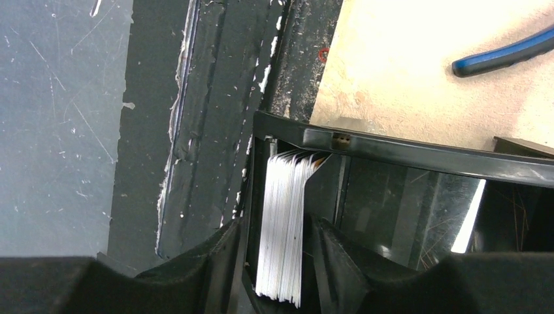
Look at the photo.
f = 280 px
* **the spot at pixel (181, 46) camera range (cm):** 20.1
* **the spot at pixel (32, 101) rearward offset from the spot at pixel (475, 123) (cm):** 8.1
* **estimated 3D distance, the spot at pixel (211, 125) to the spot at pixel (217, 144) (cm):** 1.5
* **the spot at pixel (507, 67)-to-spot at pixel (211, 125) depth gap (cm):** 5.3
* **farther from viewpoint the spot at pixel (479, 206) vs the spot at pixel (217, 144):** spot at pixel (217, 144)
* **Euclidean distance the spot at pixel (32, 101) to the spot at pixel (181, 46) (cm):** 16.0
